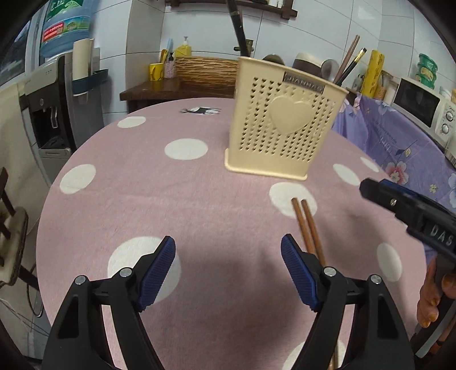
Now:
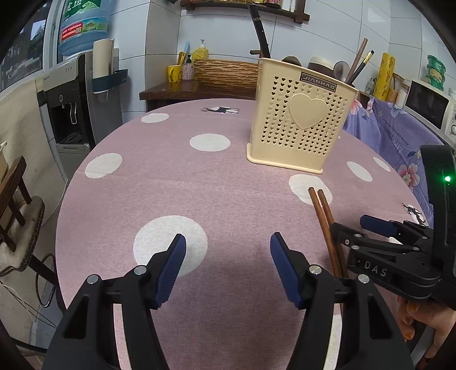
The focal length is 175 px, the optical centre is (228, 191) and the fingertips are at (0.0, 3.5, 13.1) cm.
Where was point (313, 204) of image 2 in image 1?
[297, 217]
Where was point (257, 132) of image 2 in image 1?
[235, 138]
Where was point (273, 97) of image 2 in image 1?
[252, 101]
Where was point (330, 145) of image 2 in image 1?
[315, 151]
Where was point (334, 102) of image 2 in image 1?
[320, 104]
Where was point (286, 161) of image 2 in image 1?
[267, 169]
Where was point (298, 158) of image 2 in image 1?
[280, 165]
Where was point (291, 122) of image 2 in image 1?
[272, 127]
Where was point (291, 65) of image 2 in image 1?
[273, 64]
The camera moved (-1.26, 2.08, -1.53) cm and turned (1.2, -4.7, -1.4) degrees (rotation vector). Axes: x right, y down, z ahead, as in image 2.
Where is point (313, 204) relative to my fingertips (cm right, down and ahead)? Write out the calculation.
Match in image 1: (297, 217)
Lens distortion: small
Corrected for the turn = (297, 217) rotated by (-1.2, 4.7, 1.4) degrees = (314, 224)
Shift in y = 224 - 204 = 20 px
Pixels from centre = 224 - 191 = 33 px
Depth = (focal length * move down - pixels from centre * move ahead) / shift = (175 * 2.08 - 33 * (-1.53)) / 20 = (364 - (-50.49)) / 20 = 414.49 / 20 = 20.7 cm
Right of the camera ≈ 11.1 cm
Down from the camera ≈ 1.7 cm
From the fingertips = (right, down, depth) - fingertips = (11.1, 1.7, 20.7) - (0.0, 3.5, 13.1) = (11.1, -1.8, 7.6) cm
Between the fingers? no
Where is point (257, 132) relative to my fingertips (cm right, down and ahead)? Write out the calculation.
Match in image 1: (235, 138)
Lens distortion: too large to triangulate
Estimated depth ≈ 22.9 cm
Right of the camera ≈ 4.0 cm
Down from the camera ≈ -8.1 cm
From the fingertips = (right, down, depth) - fingertips = (4.0, -8.1, 22.9) - (0.0, 3.5, 13.1) = (4.0, -11.6, 9.8) cm
Between the fingers? no
